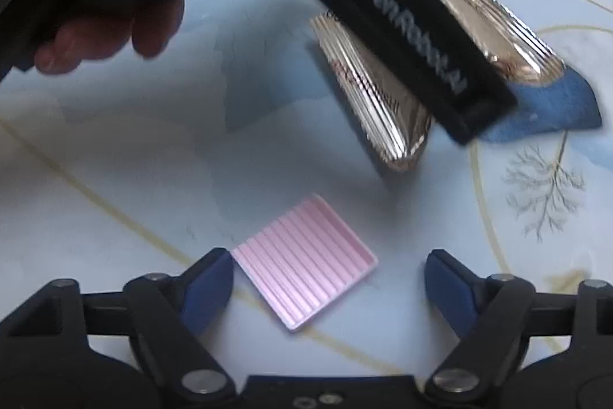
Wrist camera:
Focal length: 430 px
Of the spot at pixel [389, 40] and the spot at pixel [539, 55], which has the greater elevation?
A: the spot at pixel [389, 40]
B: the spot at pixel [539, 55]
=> A
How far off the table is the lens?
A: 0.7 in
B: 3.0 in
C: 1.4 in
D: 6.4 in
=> D
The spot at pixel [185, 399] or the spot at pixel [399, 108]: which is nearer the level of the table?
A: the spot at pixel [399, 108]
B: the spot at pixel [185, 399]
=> A
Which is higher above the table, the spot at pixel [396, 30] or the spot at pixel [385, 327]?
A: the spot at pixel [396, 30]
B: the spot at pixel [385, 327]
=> A
